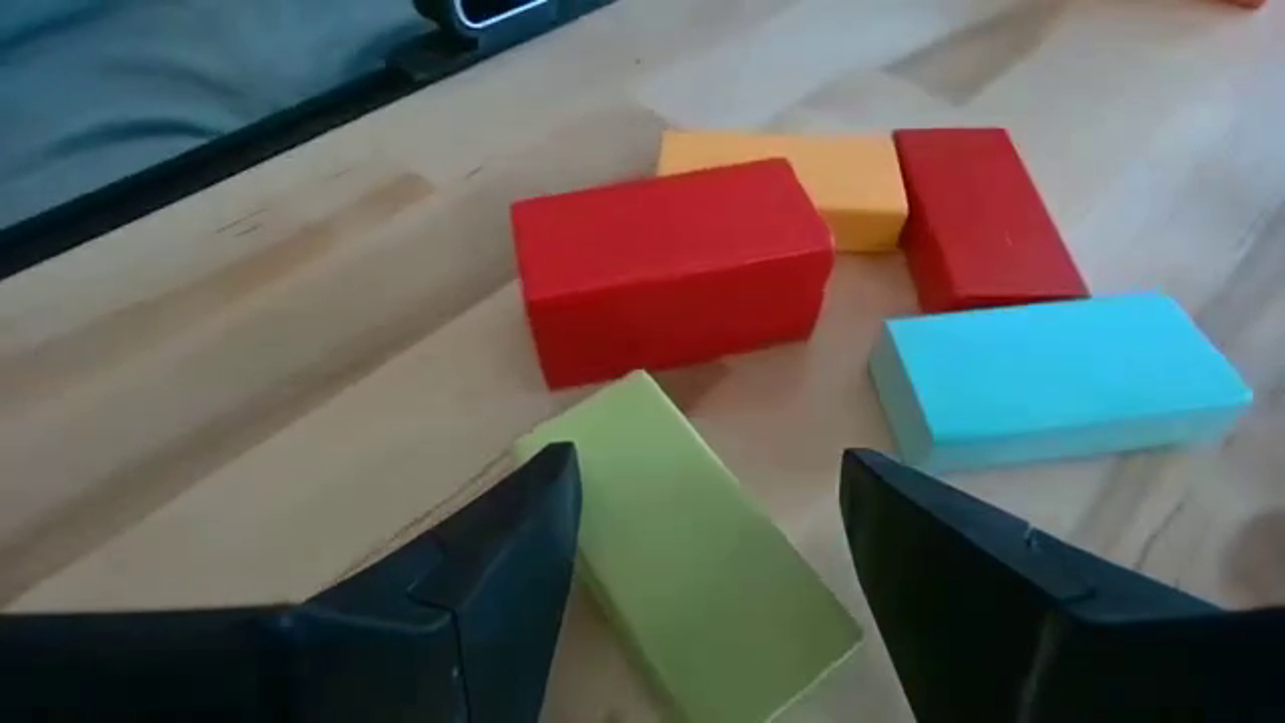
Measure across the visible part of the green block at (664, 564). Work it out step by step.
Physical span ≈ 2.8 cm
Edges: (605, 610), (750, 499)
Apparent span = √((750 − 605)² + (610 − 499)²) = 183 px
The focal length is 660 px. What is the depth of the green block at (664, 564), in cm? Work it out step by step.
Distance from the camera = focal length × physical span / apparent span = 660 × 2.8 / 183 = 10.1 cm
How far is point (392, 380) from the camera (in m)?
0.136
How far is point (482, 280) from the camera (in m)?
0.151
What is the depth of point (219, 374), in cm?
13.8
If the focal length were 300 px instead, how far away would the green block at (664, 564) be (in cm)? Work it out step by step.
Distance from the camera = focal length × physical span / apparent span = 300 × 2.8 / 183 = 4.6 cm
